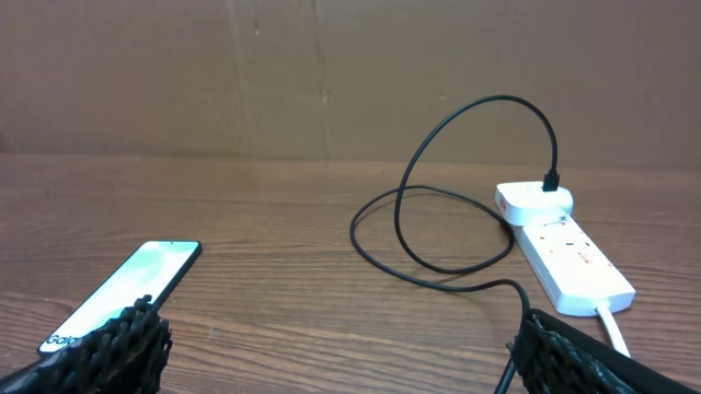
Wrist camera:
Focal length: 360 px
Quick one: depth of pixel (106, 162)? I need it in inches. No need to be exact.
The depth is 28 inches.
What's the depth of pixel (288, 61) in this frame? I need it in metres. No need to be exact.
Somewhere near 0.58 metres.
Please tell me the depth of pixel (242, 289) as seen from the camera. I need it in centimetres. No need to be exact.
Close to 36 centimetres.
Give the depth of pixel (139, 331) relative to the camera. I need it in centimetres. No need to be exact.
8 centimetres.
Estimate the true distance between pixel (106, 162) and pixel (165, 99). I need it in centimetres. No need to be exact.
I'd say 18 centimetres.
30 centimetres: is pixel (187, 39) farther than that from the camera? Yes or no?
Yes
